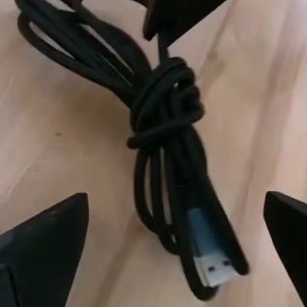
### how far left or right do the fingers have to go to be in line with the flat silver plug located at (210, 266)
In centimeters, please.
1.4 centimeters to the right.

